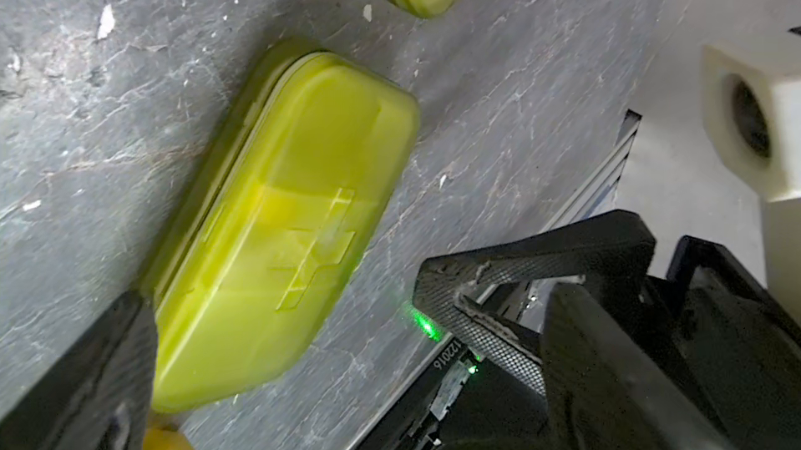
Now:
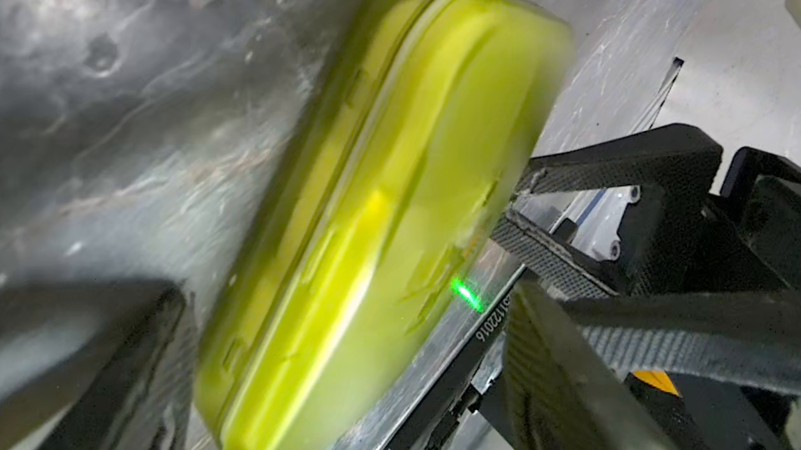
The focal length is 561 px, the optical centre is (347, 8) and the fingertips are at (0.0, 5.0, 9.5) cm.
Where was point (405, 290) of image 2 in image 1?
[276, 263]
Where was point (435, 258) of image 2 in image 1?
[305, 245]
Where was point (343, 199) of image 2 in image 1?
[231, 183]
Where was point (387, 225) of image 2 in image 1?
[257, 206]
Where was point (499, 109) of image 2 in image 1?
[340, 137]
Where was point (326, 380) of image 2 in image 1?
[212, 319]
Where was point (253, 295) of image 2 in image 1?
[173, 246]
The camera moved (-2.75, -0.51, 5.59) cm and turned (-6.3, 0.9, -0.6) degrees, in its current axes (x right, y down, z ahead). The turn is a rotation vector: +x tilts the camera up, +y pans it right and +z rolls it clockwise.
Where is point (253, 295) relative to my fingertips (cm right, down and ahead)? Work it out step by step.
Match in image 1: (173, 246)
Lens distortion: small
With the camera's turn undone = (173, 246) rotated by (6.3, -0.9, 0.6) degrees = (168, 175)
Parallax in y = 175 - 295 = -120 px
Pixels from centre = 175 - 8 = 167 px
Depth = (focal length * move down - pixels from centre * move ahead) / parallax = (561 * (-0.51) - 167 * 5.59) / (-120) = (-286.11 - 933.53) / (-120) = -1219.64 / (-120) = 10.2 cm
Right of the camera: about -1.7 cm
Down from the camera: about 4.9 cm
From the fingertips = (right, down, depth) - fingertips = (-1.7, 4.9, 10.2) - (0.0, 5.0, 9.5) = (-1.7, -0.1, 0.7) cm
Between the fingers? maybe
